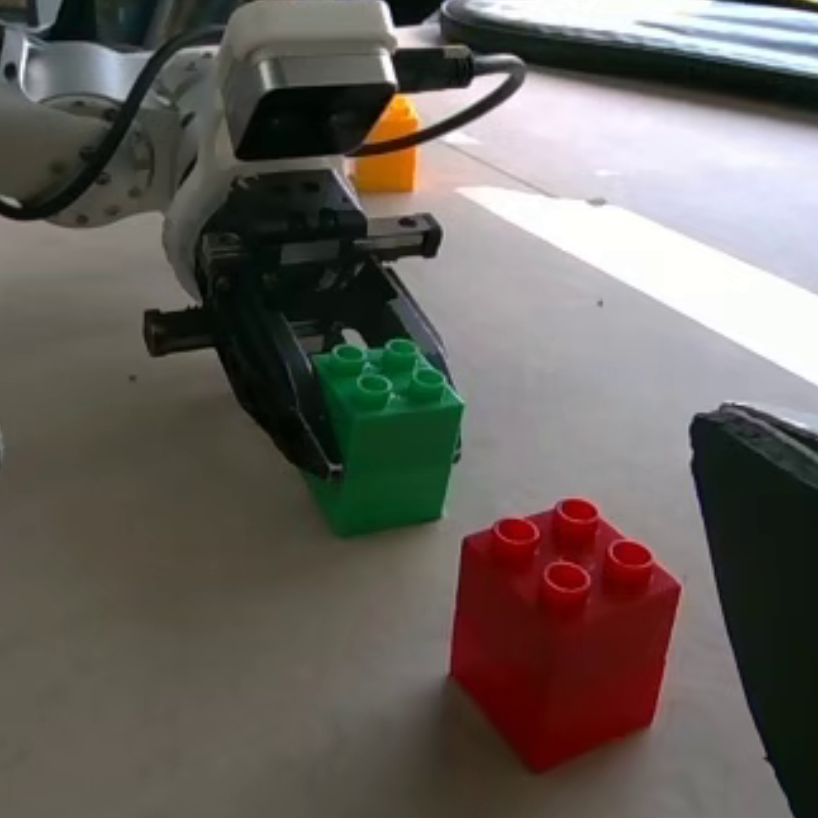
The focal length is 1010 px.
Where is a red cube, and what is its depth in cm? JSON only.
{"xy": [563, 631], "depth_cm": 18.3}
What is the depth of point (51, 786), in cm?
19.7
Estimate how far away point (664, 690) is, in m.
0.217
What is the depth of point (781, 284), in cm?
39.3
